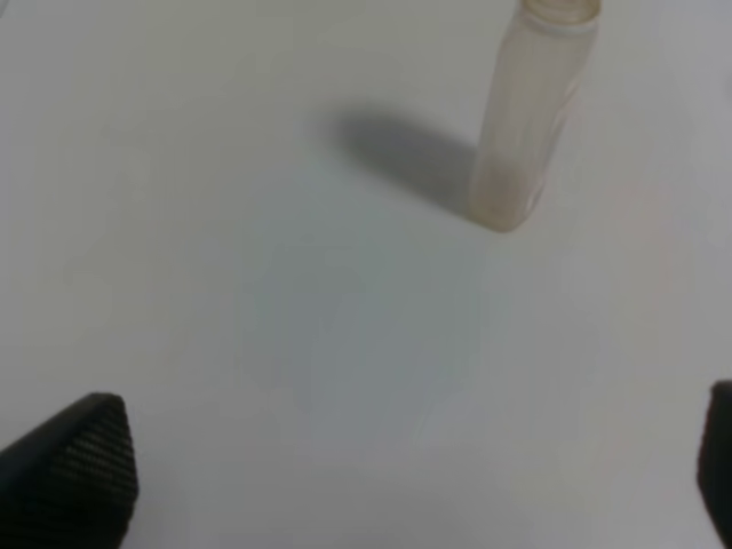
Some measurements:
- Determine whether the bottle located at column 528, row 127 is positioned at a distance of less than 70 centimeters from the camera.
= yes
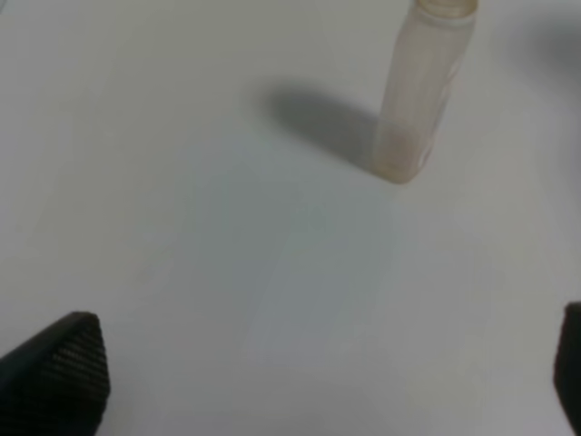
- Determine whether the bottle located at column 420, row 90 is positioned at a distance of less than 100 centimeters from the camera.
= yes
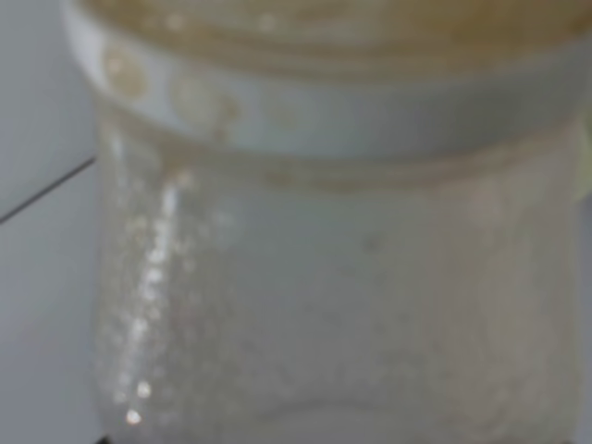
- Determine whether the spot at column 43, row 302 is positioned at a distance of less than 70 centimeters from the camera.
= yes
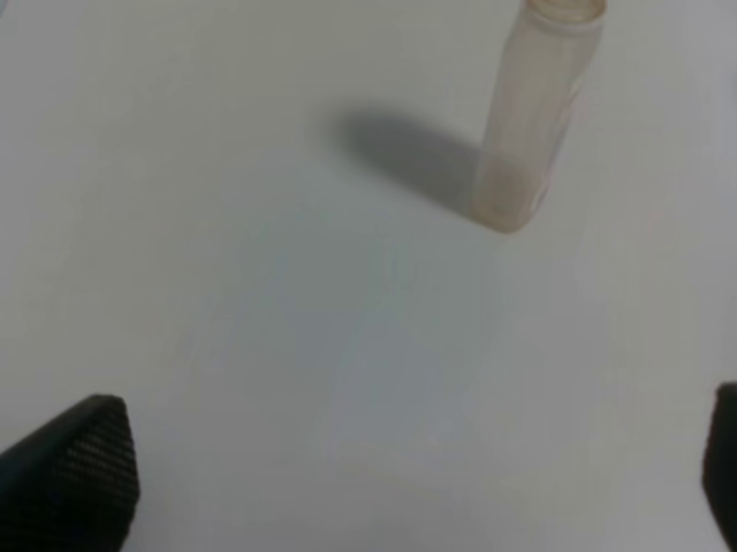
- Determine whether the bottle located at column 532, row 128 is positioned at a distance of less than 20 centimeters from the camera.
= no
